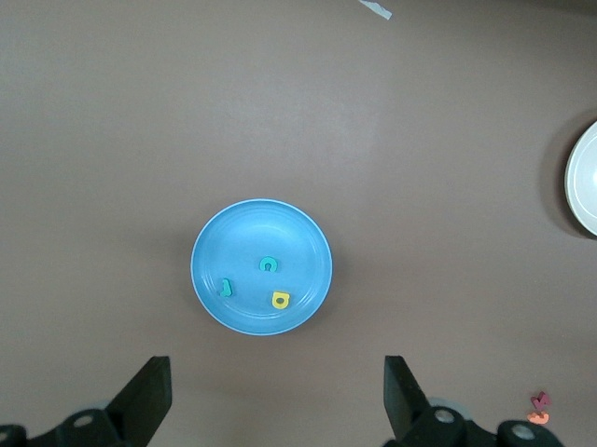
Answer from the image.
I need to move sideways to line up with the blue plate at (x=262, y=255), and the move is 5 centimeters to the left.
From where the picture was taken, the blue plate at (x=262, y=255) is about 53 centimeters away.
